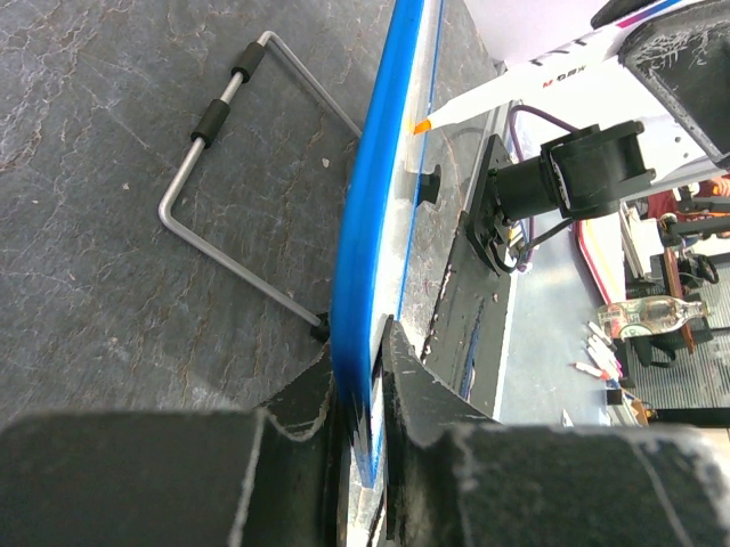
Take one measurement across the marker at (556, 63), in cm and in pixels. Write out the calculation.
True size ≈ 1.1 cm
Edges: (551, 51), (564, 80)
Size in the image = sqrt((564 - 551)^2 + (80 - 51)^2) = 32 px
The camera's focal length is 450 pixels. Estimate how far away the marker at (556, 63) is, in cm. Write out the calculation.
Depth = focal length * true size / size in the image = 450 * 1.1 / 32 = 15.5 cm
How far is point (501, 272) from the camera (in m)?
0.490
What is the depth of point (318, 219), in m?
0.277
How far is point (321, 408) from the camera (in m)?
0.075
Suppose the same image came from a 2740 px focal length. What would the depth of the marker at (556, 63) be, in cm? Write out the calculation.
Depth = focal length * true size / size in the image = 2740 * 1.1 / 32 = 94.2 cm
